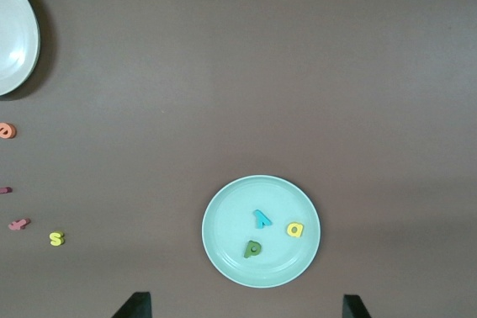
width of the blue plate @ (257, 244): 19.8 centimetres
lens-to-blue plate @ (257, 244) distance: 56.8 centimetres
